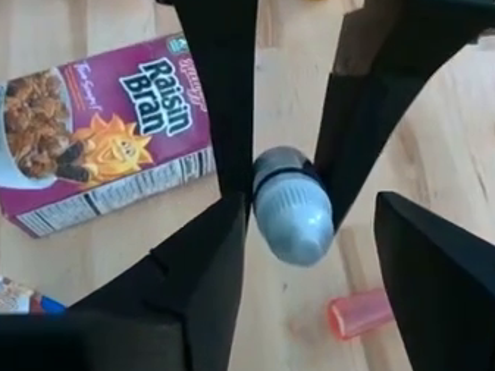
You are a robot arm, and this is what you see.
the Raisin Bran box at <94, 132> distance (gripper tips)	0.16 m
